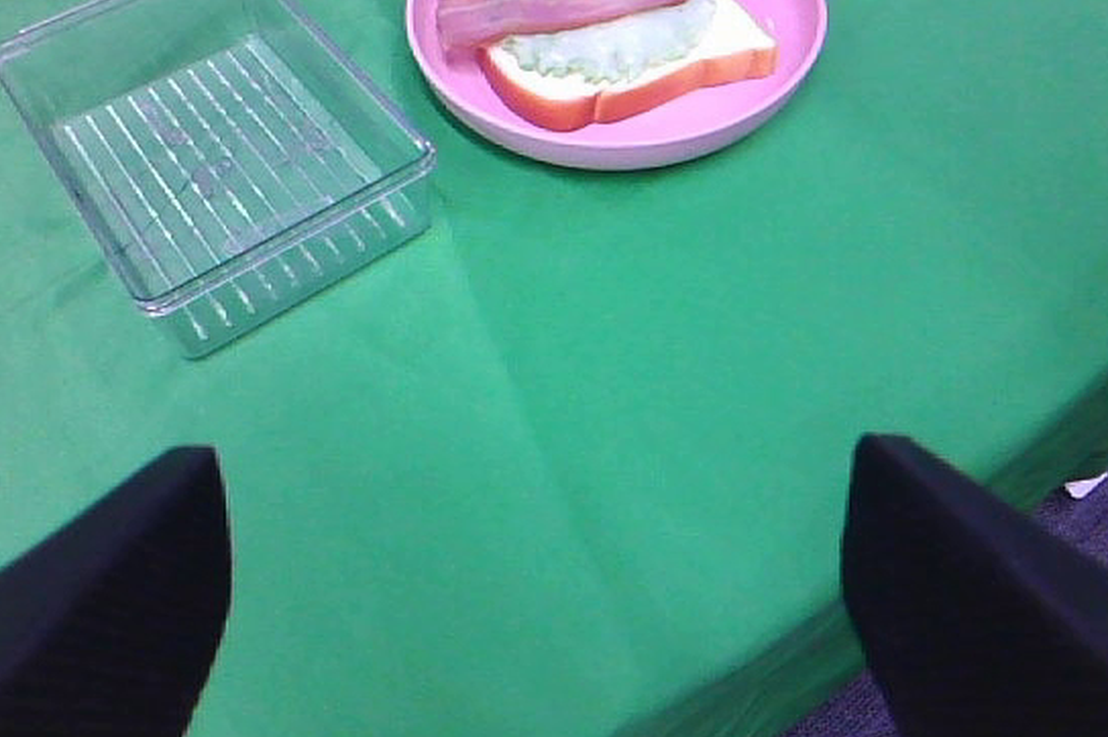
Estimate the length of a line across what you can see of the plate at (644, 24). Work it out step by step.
True span ≈ 20.8 cm
Edges: (406, 24), (825, 24)
Span in pixels = 825 - 406 = 419 px
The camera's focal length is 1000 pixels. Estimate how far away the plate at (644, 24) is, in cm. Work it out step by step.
Depth = focal length * true span / span in pixels = 1000 * 20.8 / 419 = 49.6 cm
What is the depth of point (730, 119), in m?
0.462
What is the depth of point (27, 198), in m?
0.481
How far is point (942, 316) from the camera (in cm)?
42.5
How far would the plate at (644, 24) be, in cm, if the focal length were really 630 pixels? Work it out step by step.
Depth = focal length * true span / span in pixels = 630 * 20.8 / 419 = 31.3 cm
